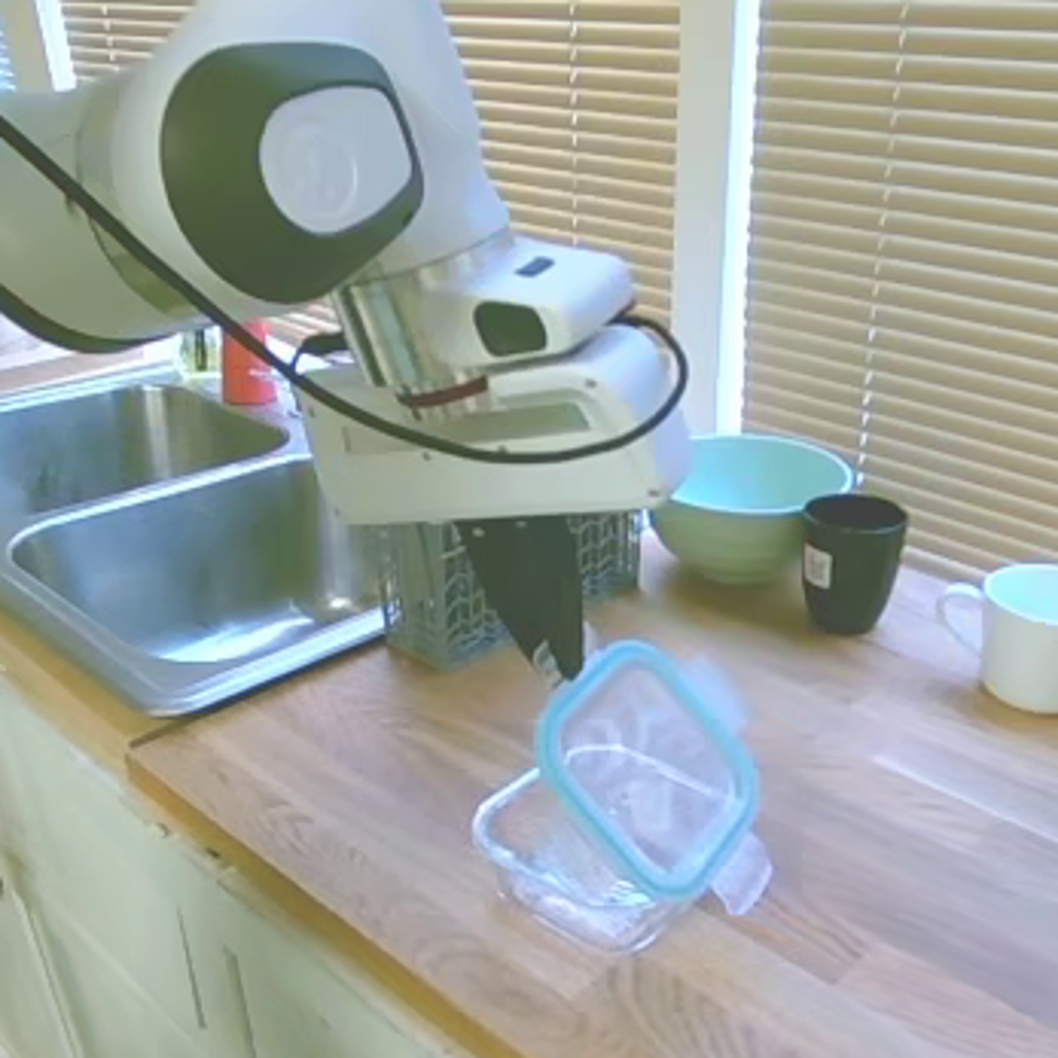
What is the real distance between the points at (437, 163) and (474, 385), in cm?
9.3
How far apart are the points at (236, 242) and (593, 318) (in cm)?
14.8
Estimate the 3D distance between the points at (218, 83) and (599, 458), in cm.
20.9
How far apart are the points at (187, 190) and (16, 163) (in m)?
0.10
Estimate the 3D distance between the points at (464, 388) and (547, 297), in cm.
6.4
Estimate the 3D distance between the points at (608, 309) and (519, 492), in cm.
9.9
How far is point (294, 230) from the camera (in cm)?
40.7
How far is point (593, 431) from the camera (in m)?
0.52
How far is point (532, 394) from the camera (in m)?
0.52
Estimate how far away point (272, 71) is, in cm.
39.6
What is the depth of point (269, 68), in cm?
39.6
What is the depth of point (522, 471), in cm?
54.8
